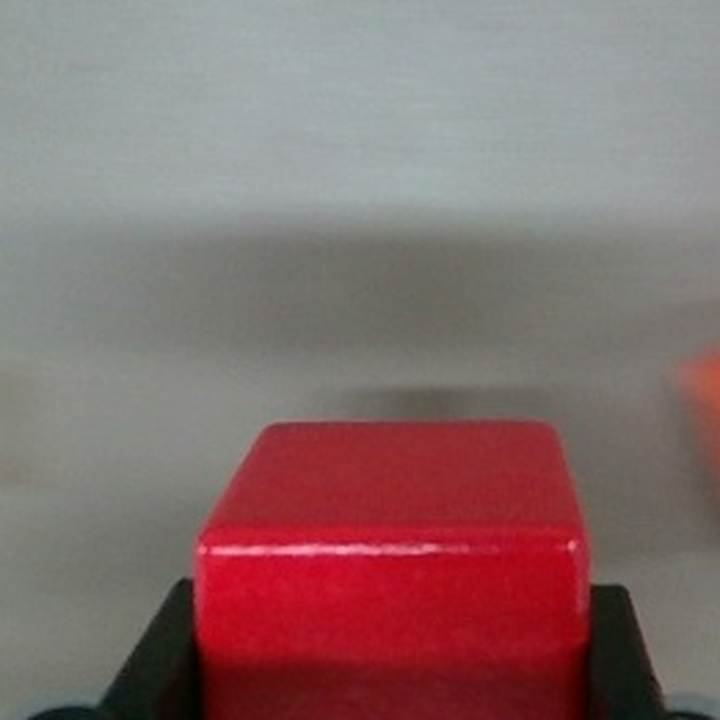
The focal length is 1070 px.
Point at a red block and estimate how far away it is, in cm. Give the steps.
Pixel: (390, 622)
Opposite edges: (200, 653), (586, 653)
Size in the image = 586 - 200 = 386 px
Actual size ~ 4.9 cm
Depth = focal length * actual size / size in the image = 1070 * 4.9 / 386 = 13.6 cm
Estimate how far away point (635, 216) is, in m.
0.257
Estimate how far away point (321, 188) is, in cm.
25.2
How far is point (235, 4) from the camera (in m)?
0.248
